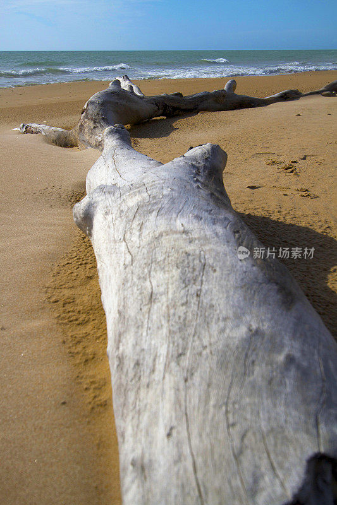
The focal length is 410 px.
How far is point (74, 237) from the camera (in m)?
2.376
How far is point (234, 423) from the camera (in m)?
1.393
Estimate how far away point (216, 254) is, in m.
1.618
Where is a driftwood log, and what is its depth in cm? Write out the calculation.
Location: (148, 108)
Opposite edges: (19, 128), (336, 83)
Span in pixels = √((336 − 19)² + (128 − 83)²) = 320 px
Physical span ≈ 330.0 cm
Depth = focal length × physical span ÷ span in pixels = 410 × 330.0 ÷ 320 = 422.8 cm
